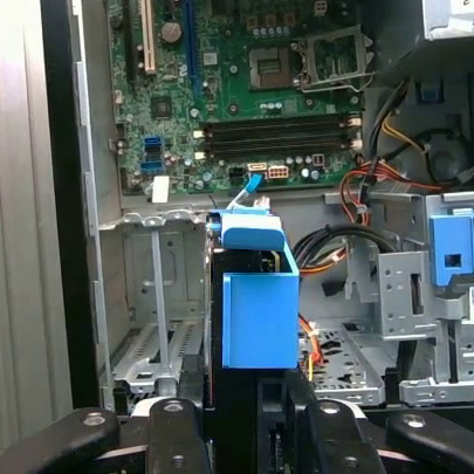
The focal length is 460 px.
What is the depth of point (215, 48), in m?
0.462
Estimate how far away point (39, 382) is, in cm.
50.7
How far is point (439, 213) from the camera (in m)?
0.311
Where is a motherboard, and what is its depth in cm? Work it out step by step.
Pixel: (240, 47)
Opposite edges: (112, 74), (368, 62)
Apparent size = √((368 − 112)² + (74 − 62)²) = 256 px
True size ≈ 24.9 cm
Depth = focal length × true size ÷ apparent size = 460 × 24.9 ÷ 256 = 44.7 cm
